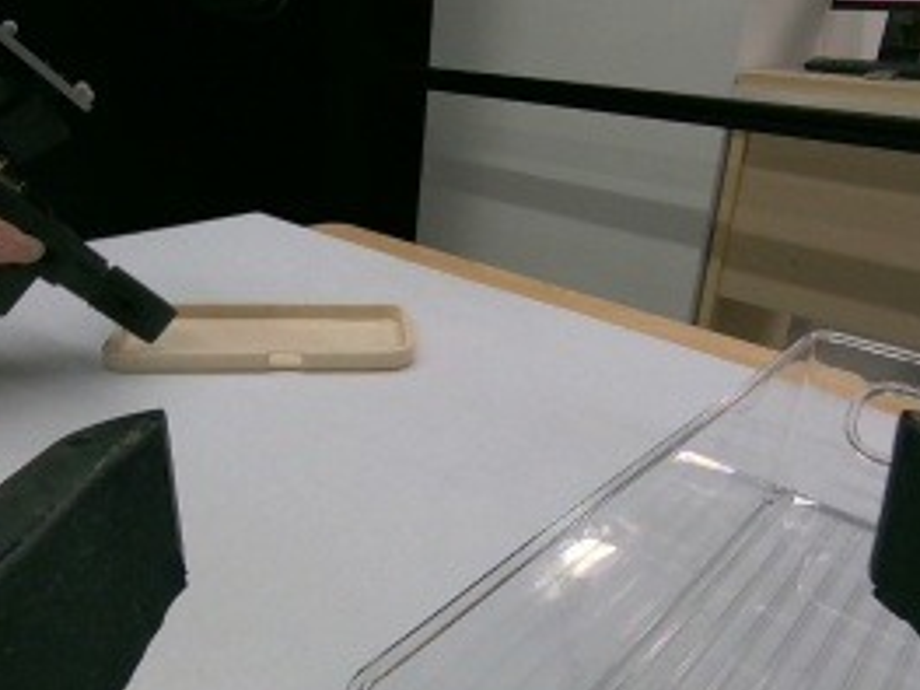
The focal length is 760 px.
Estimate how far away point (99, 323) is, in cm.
46.2
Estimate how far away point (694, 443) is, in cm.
22.2
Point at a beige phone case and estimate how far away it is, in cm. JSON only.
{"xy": [225, 337], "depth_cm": 45.0}
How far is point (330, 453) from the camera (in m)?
0.338
